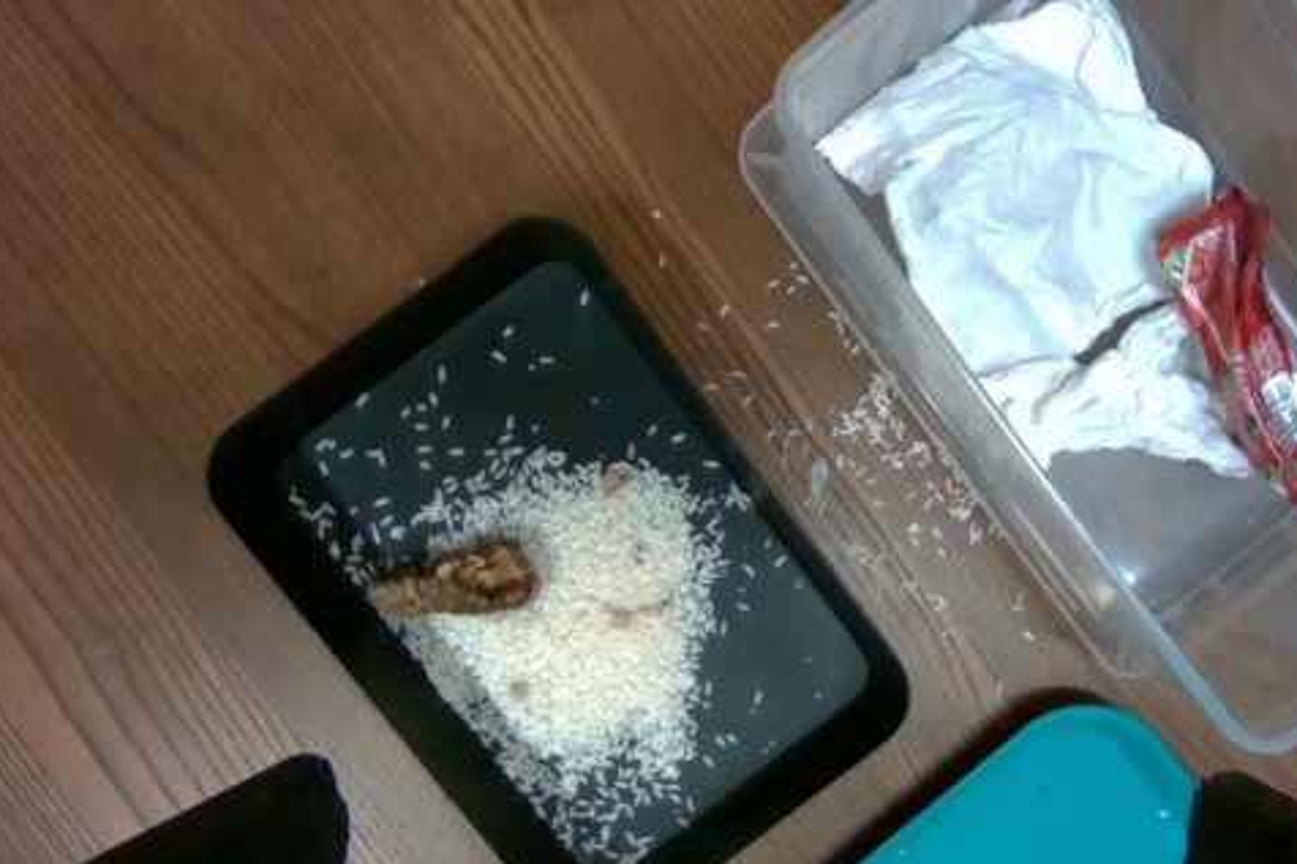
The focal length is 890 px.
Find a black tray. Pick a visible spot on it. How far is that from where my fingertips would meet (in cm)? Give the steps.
Where the fingertips would meet: pixel (766, 808), depth ≈ 9.5 cm
Black tray: pixel (589, 382), depth ≈ 39.9 cm
Forward = object depth − fingertip depth = 39.9 − 9.5 = 30.4 cm
Right of the fingertips ≈ -8.3 cm
Down from the fingertips ≈ -8.4 cm
Total distance = √(forward² + right² + down²) = √(30.4² + (-8.3)² + (-8.4)²) = 32.6 cm
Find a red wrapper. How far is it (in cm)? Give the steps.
Pixel: (1213, 246)
Edge pixels: (1208, 211), (1269, 479)
Span in pixels = √((1269 − 1208)² + (479 − 211)²) = 275 px
True span ≈ 12.1 cm
Depth = focal length × true span / span in pixels = 890 × 12.1 / 275 = 39.2 cm
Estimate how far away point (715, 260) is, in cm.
40.5
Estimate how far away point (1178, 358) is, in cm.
40.0
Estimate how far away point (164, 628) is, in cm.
38.8
